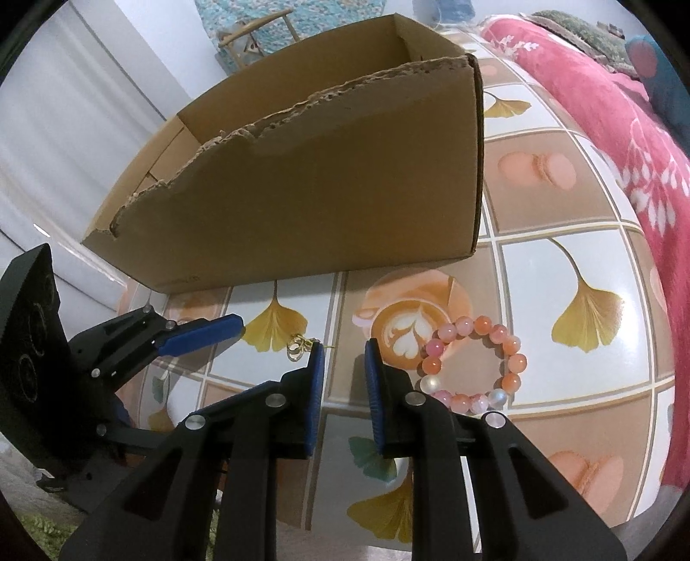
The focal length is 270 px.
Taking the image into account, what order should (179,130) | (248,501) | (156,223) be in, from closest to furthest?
(248,501)
(156,223)
(179,130)

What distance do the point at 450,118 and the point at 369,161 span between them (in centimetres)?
3.6

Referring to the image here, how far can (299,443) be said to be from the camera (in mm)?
66

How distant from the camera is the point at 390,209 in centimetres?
12.1

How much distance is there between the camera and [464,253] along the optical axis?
0.483 ft

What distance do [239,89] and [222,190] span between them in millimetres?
243

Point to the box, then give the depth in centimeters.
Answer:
(324,194), 11.5 centimeters

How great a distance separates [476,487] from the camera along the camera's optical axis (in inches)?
2.16

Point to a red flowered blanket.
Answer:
(625,108)

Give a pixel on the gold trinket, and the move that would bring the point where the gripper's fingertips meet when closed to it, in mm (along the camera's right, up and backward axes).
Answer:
(299, 346), offset (-28, -3, -39)

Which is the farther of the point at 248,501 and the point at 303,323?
the point at 303,323

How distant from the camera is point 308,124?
0.08 m

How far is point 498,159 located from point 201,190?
20.9 cm

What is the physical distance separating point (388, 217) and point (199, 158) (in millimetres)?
93

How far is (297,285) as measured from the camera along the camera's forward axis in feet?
0.62

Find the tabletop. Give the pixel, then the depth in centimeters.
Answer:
(561,268), 11.8 centimeters

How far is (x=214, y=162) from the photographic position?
9.7cm

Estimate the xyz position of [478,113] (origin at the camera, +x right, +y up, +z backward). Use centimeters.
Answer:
(4.7, 5.9, -6.8)

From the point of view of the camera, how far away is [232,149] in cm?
9.1

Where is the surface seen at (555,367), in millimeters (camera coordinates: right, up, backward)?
(113, -43, -101)

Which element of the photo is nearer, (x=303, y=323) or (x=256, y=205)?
(x=256, y=205)
